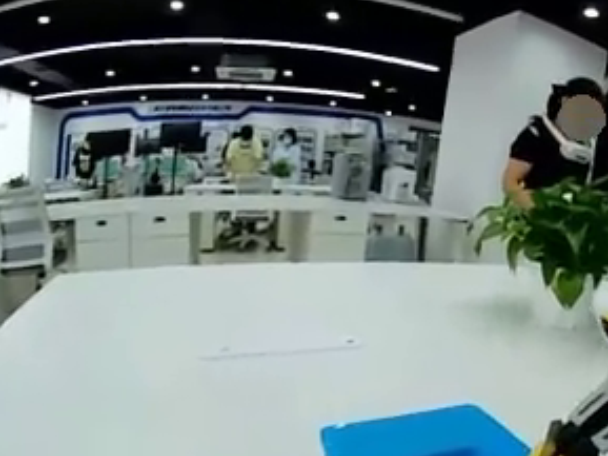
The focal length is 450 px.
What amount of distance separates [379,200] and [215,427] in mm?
3359

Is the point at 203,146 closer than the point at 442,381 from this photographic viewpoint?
No

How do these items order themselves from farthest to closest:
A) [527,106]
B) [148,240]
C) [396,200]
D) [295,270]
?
[396,200], [527,106], [148,240], [295,270]

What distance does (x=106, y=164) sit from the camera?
5.26 metres

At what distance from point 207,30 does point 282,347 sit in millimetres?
4758

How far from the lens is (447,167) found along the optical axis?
380.3cm

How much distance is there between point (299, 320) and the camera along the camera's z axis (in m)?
0.79

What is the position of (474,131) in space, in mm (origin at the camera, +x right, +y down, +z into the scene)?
(1330, -833, 3397)

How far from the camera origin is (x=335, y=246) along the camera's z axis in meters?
2.99

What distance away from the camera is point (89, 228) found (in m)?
2.62

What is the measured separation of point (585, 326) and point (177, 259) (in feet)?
7.93

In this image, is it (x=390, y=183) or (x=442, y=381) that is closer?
(x=442, y=381)

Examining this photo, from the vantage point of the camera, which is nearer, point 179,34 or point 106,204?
point 106,204

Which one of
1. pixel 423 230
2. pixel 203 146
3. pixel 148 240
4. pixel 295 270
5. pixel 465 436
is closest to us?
pixel 465 436

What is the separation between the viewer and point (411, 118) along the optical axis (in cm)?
565.6

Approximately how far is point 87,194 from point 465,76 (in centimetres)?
449.9

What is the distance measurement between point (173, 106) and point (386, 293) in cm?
605.0

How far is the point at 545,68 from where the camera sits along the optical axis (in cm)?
293.6

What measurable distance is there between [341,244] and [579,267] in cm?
230.9

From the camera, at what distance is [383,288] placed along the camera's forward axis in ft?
3.30

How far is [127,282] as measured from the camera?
1.02 m

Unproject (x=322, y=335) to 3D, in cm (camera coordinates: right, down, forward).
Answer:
(2.9, 17.5, 71.6)

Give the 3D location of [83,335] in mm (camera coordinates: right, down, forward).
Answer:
(-400, 155, 700)
